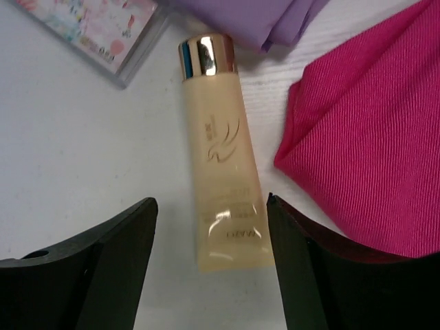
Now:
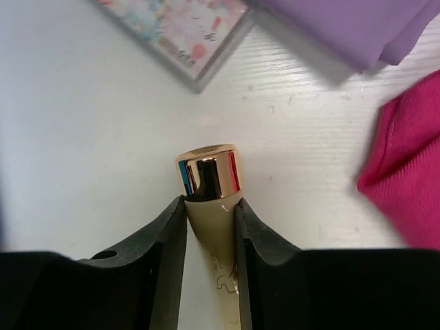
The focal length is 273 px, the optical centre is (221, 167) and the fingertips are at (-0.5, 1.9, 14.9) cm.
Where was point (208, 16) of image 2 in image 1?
[123, 15]
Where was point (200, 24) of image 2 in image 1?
[116, 23]
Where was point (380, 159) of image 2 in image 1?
[290, 135]
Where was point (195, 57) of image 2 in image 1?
[114, 53]
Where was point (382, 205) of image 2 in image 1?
[294, 174]
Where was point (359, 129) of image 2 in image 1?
[273, 111]
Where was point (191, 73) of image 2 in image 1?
[111, 68]
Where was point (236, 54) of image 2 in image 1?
[155, 50]
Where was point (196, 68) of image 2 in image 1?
[115, 63]
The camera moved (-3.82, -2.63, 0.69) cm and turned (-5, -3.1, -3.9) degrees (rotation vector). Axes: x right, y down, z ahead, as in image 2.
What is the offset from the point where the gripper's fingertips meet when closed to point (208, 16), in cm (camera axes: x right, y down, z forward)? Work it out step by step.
Same point in image 1: (123, 15)
Lens distortion: small
Without the rotation = (123, 15) rotated by (5, 3.1, 3.9) degrees = (146, -21)
Parallax in x = 146 - 208 = -62 px
Pixels from centre = 146 - 221 = -75 px
Depth = (focal length * move right - pixels from centre * move ahead) / parallax = (273 * (-3.82) - (-75) * 0.69) / (-62) = (-1042.86 - (-51.75)) / (-62) = -991.11 / (-62) = 16.0 cm
Right of the camera = (x - centre x) * depth / focal length = (208 - 221) * 16.0 / 273 = -0.8 cm
Down from the camera = (y - centre y) * depth / focal length = (16 - 167) * 16.0 / 273 = -8.8 cm
From the fingertips = (right, down, depth) - fingertips = (-0.8, -8.8, 16.0) - (-0.5, 1.9, 14.9) = (-0.3, -10.7, 1.1) cm
Between the fingers? no
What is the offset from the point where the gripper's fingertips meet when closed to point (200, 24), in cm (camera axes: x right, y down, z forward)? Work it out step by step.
Same point in image 1: (116, 23)
Lens distortion: small
Without the rotation = (116, 23) rotated by (5, 3.1, 3.9) degrees = (139, -13)
Parallax in x = 139 - 200 = -61 px
Pixels from centre = 139 - 221 = -82 px
Depth = (focal length * move right - pixels from centre * move ahead) / parallax = (273 * (-3.82) - (-82) * 0.69) / (-61) = (-1042.86 - (-56.58)) / (-61) = -986.28 / (-61) = 16.2 cm
Right of the camera = (x - centre x) * depth / focal length = (200 - 221) * 16.2 / 273 = -1.2 cm
Down from the camera = (y - centre y) * depth / focal length = (24 - 167) * 16.2 / 273 = -8.5 cm
From the fingertips = (right, down, depth) - fingertips = (-1.2, -8.5, 16.2) - (-0.5, 1.9, 14.9) = (-0.7, -10.4, 1.3) cm
Between the fingers? no
